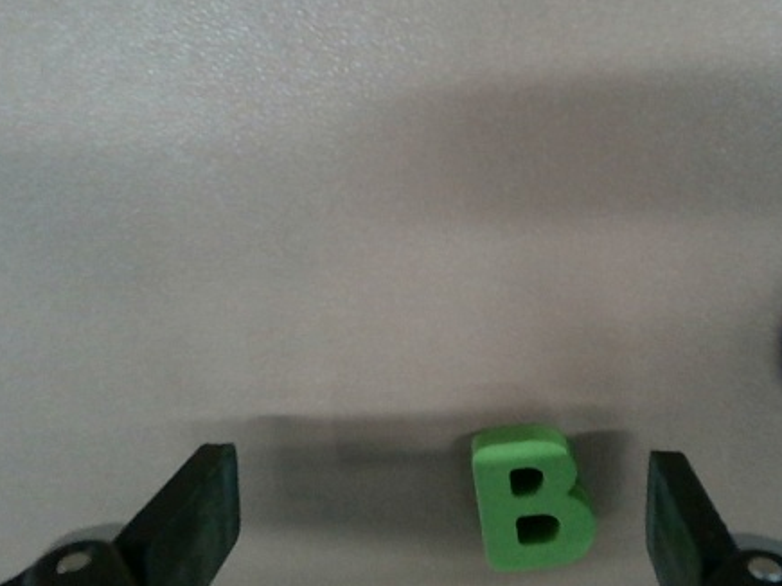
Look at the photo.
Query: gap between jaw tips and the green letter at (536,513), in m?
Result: 0.024 metres
